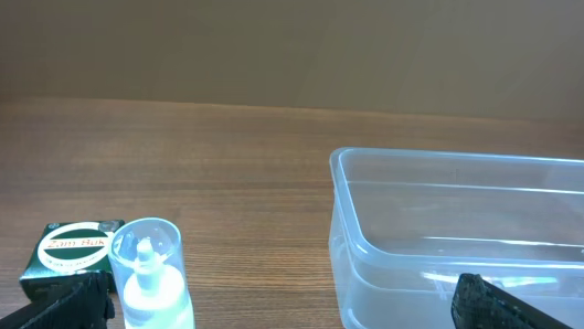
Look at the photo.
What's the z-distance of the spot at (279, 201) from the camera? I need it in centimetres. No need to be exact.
40 cm
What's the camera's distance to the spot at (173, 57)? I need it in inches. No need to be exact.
22 in
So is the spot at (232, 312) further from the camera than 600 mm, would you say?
No
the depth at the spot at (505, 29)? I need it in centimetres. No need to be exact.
57 cm
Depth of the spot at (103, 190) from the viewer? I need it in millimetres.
390 mm
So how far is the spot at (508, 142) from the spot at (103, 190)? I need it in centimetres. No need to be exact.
59 cm
